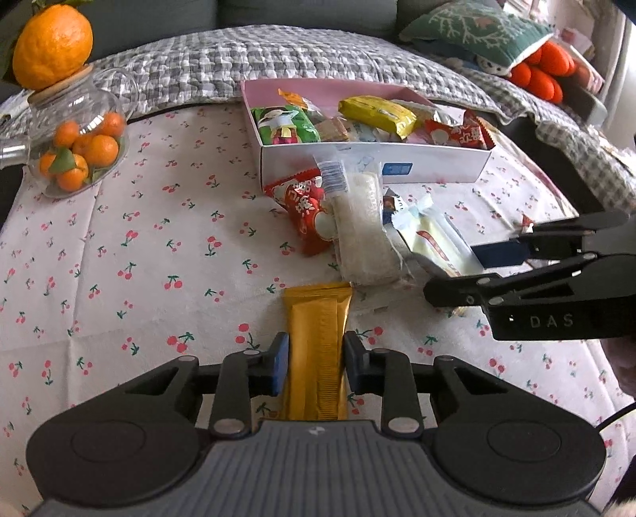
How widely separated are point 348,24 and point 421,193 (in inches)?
30.45

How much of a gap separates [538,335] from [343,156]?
19.0cm

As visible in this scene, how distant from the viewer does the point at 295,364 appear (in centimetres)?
13.5

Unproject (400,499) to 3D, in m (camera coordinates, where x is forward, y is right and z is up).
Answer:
(0.038, 0.015, -0.040)

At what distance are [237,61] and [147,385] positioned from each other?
1.390ft

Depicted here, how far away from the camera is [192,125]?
12.28 inches

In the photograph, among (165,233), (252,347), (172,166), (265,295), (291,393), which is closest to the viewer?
(291,393)

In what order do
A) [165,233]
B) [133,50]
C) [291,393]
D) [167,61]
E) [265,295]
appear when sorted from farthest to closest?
[133,50] > [167,61] > [165,233] > [265,295] > [291,393]

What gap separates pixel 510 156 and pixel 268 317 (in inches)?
17.88

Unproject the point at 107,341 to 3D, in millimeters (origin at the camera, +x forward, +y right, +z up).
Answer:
(153, -134, -46)

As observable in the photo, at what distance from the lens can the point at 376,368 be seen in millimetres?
101

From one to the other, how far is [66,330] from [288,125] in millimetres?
240

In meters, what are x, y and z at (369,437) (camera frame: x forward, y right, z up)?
(0.057, 0.012, -0.037)

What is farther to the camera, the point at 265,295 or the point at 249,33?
the point at 249,33

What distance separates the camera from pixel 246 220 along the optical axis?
0.738 ft

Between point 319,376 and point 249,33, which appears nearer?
point 319,376

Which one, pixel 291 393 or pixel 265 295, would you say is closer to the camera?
pixel 291 393

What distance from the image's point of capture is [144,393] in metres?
0.073

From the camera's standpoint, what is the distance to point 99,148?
236mm

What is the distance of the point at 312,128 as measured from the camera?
236 mm

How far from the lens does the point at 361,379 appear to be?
0.100 m

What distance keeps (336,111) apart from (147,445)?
413mm

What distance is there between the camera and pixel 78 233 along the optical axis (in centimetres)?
20.4
